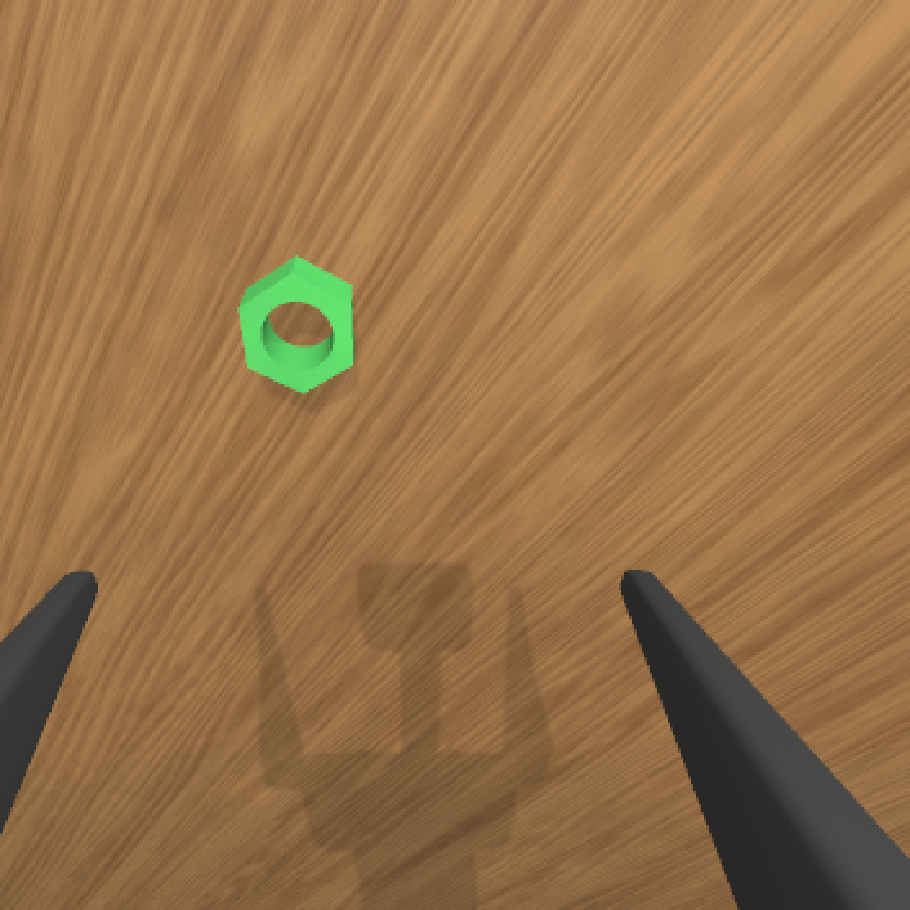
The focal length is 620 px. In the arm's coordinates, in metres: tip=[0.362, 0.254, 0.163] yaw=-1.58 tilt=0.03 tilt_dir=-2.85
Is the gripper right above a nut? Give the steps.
Nut: at (295, 357)
Going straight down, the gripper lands at: (360, 346)
Error right in the image ≈ -0.017 m
Error up in the image ≈ 0.000 m
Image right, in the arm's axes = (cos(yaw), sin(yaw)) = (cos(-1.58), sin(-1.58)) = (-0.009, -1.000)
Image up, in the arm's axes = (-sin(yaw), cos(yaw)) = (1.000, -0.009)
Move = error right × image right + error up × image up = -0.017 × (-0.009, -1.000) + 0.000 × (1.000, -0.009) = (0.000, 0.017) m
Goal = tip + move = (0.362, 0.254) + (0.000, 0.017) = (0.362, 0.271) m
Distance to move = √(0.000² + 0.017²) = 0.017 m
Lined up (within 0.02 m)? 0.017 < 0.02, so yes
